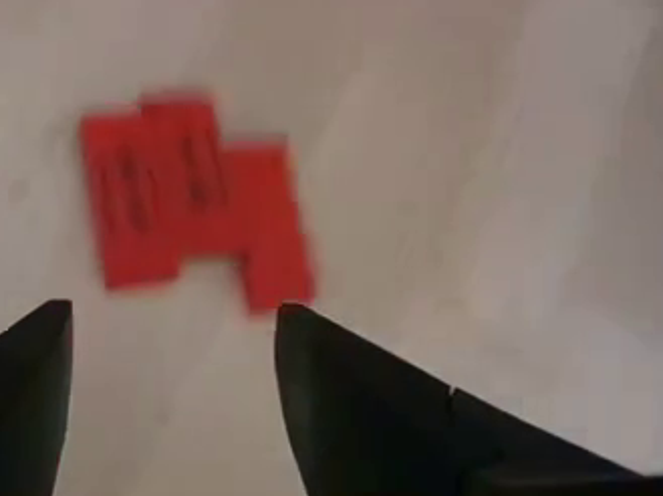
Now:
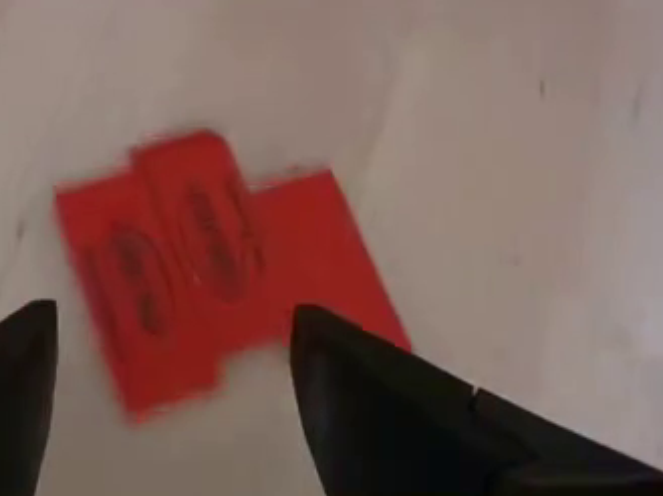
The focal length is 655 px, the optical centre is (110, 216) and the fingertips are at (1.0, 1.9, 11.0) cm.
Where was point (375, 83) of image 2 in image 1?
[330, 87]
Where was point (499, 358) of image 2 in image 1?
[378, 302]
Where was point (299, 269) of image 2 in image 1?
[248, 214]
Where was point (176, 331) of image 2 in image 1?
[154, 233]
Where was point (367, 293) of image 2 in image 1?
[294, 240]
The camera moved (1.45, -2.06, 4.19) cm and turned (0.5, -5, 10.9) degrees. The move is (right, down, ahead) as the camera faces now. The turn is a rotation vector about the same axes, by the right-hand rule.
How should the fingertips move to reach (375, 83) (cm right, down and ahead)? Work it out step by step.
Same point in image 1: (330, 87)
Lens distortion: small
Without the rotation = (330, 87) rotated by (-0.5, 5, -10.9) degrees = (366, 43)
Parallax in y = 43 - 83 = -40 px
Pixels from centre = 43 - 216 = -173 px
Depth = (focal length * move down - pixels from centre * move ahead) / parallax = (655 * (-2.06) - (-173) * 4.19) / (-40) = (-1349.3 - (-724.87)) / (-40) = -624.43 / (-40) = 15.6 cm
Right of the camera = (x - centre x) * depth / focal length = (375 - 110) * 15.6 / 655 = 6.3 cm
Down from the camera = (y - centre y) * depth / focal length = (83 - 216) * 15.6 / 655 = -3.2 cm
Offset = (right, down, depth) - fingertips = (6.3, -3.2, 15.6) - (1.0, 1.9, 11.0) = (5.3, -5.1, 4.6) cm
Between the fingers? no
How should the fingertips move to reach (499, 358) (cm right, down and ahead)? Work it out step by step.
Same point in image 1: (378, 302)
Lens distortion: small
Without the rotation = (378, 302) rotated by (-0.5, 5, -10.9) degrees = (460, 251)
Parallax in y = 251 - 358 = -107 px
Pixels from centre = 251 - 216 = 35 px
Depth = (focal length * move down - pixels from centre * move ahead) / parallax = (655 * (-2.06) - 35 * 4.19) / (-107) = (-1349.3 - 146.65) / (-107) = -1495.95 / (-107) = 14.0 cm
Right of the camera = (x - centre x) * depth / focal length = (499 - 110) * 14.0 / 655 = 8.3 cm
Down from the camera = (y - centre y) * depth / focal length = (358 - 216) * 14.0 / 655 = 3.0 cm
Offset = (right, down, depth) - fingertips = (8.3, 3.0, 14.0) - (1.0, 1.9, 11.0) = (7.3, 1.1, 3.0) cm
Between the fingers? no
